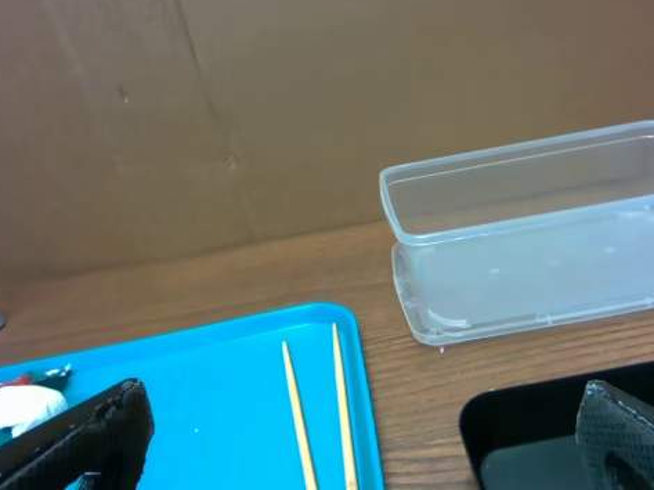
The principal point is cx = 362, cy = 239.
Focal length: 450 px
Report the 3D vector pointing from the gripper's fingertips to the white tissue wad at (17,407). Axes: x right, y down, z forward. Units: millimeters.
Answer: [-272, 98, 255]
